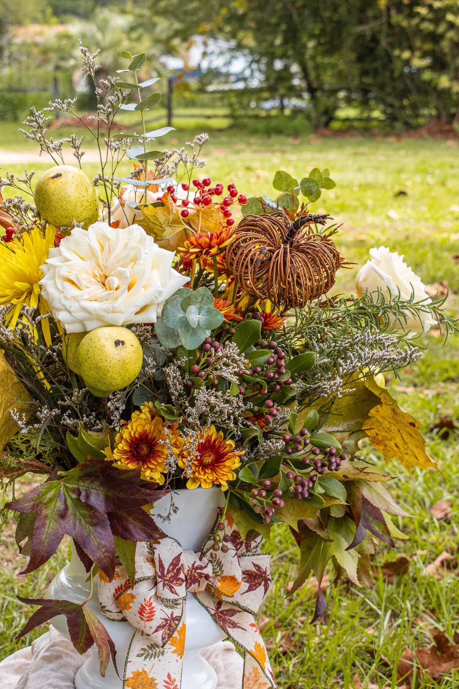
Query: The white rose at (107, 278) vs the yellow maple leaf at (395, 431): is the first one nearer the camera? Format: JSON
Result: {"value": true}
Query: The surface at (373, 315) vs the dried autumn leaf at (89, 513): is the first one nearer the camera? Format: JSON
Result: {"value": false}
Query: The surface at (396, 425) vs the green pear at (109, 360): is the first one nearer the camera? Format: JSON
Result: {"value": false}
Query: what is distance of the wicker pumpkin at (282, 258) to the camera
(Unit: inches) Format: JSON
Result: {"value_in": 30.6}
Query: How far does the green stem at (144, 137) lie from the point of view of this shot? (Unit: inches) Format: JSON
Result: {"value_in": 32.5}
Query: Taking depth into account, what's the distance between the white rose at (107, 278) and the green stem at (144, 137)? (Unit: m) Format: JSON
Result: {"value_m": 0.153}
